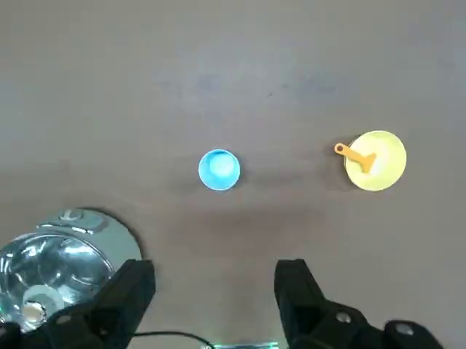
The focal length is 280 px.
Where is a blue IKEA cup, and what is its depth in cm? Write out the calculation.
Pixel: (218, 169)
Edge pixels: (198, 170), (240, 170)
Size in pixels = 240 − 198 = 42 px
Real size ≈ 8.2 cm
Distance from the camera = focal length × real size ÷ size in pixels = 280 × 8.2 ÷ 42 = 54.7 cm
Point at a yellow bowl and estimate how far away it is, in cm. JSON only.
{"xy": [383, 171], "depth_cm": 58.8}
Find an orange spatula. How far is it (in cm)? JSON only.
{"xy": [354, 155], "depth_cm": 55.6}
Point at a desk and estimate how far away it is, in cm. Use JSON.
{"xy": [233, 65], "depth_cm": 56.1}
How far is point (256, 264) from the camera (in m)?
0.643
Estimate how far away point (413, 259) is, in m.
0.636
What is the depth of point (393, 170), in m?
0.566
